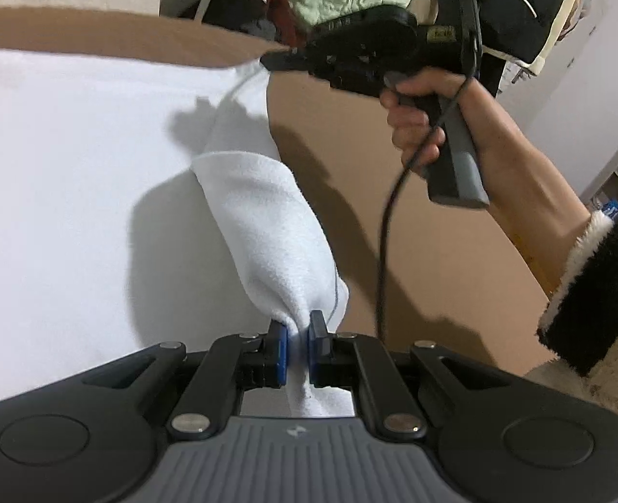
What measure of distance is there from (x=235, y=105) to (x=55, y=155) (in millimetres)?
194

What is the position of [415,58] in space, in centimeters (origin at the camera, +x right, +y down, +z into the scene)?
(7.9, -14.0, 22.7)

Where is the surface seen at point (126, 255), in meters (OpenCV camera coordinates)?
(-0.106, 0.003, 0.191)

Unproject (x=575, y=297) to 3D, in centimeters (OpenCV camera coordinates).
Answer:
(16.8, 2.9, 18.0)

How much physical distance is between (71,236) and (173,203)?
0.076m

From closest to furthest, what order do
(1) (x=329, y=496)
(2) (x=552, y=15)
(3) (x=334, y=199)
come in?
(1) (x=329, y=496), (3) (x=334, y=199), (2) (x=552, y=15)

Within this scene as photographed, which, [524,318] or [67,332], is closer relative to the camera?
[67,332]

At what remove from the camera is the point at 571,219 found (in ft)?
0.633

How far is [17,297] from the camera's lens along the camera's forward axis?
139 mm

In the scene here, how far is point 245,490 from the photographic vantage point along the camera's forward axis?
0.153ft

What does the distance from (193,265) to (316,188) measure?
0.520ft

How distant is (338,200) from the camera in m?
0.338

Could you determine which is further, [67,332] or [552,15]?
[552,15]

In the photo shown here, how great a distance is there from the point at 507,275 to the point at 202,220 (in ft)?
1.286

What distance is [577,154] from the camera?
2155mm

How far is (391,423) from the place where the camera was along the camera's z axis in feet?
0.204

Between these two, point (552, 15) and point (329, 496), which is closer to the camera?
point (329, 496)

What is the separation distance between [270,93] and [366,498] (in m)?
0.441

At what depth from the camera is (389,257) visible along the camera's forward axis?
323 mm

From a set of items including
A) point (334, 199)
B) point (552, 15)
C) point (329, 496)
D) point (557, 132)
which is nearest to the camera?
point (329, 496)

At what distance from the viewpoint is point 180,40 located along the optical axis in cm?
41.8

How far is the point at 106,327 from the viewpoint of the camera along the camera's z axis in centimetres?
15.8

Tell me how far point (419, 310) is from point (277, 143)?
0.682 ft
